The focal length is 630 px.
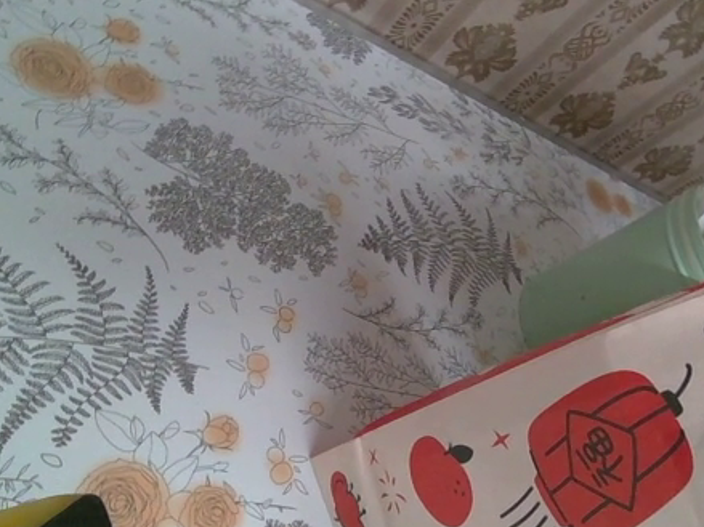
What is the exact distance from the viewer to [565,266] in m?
0.470

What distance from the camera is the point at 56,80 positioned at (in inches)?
14.28

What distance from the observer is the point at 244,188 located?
0.399m

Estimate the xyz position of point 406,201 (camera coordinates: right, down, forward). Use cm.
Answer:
(4.2, -4.7, 47.2)

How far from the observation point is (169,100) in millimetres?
397

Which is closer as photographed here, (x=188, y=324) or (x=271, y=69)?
(x=188, y=324)

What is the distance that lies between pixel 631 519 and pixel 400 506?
0.121 m

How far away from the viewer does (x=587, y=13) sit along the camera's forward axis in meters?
0.542

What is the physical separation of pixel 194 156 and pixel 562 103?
408 mm

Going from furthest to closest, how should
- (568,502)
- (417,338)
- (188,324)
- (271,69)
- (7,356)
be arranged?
1. (271,69)
2. (417,338)
3. (188,324)
4. (7,356)
5. (568,502)

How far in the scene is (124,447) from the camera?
29.8cm

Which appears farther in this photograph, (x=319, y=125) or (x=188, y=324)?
(x=319, y=125)

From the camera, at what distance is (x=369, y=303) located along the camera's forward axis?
0.413m

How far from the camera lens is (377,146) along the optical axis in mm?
482

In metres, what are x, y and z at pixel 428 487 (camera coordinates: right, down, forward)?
(0.032, 0.095, 0.257)

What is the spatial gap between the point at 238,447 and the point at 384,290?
0.487 feet

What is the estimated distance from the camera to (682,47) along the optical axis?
1.855 feet

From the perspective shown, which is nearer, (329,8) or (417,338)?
(417,338)

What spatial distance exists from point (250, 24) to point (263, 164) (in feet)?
0.391

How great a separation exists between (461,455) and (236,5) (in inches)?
14.43

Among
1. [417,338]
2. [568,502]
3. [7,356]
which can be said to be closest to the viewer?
[568,502]

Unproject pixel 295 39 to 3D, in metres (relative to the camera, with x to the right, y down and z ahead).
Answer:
(-0.042, -0.169, 0.484)
